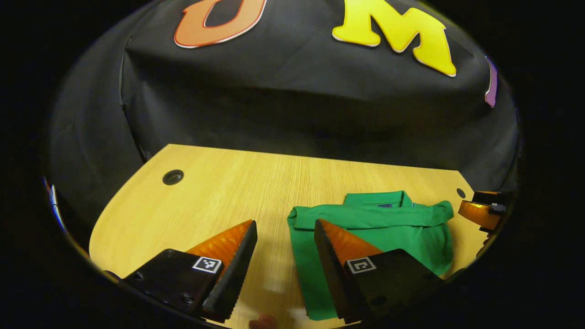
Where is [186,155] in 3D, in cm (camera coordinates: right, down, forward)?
(-31.4, -3.9, 35.7)

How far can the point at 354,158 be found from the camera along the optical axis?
1.172 ft

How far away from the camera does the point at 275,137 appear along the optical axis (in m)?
0.344

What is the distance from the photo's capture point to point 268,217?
0.226 m

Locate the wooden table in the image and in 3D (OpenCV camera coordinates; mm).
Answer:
[219,192], at (-144, 57, 265)

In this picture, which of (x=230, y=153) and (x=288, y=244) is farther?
(x=230, y=153)

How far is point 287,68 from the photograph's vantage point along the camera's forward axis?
0.231 meters

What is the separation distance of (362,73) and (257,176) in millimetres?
340

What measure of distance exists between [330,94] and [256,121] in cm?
18.1

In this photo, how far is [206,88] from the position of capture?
0.263 m

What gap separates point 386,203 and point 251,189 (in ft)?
0.873

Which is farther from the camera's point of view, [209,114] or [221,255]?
[209,114]

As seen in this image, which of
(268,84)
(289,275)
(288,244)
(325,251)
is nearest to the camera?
(325,251)

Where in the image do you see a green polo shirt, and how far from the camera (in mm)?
(388, 228), 184 mm

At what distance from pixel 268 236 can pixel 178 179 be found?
0.866 ft

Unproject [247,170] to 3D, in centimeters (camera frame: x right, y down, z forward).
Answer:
(-10.1, 0.9, 32.6)

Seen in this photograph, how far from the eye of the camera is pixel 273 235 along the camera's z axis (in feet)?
0.650

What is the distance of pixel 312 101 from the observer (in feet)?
0.900

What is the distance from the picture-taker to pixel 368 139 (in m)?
0.312
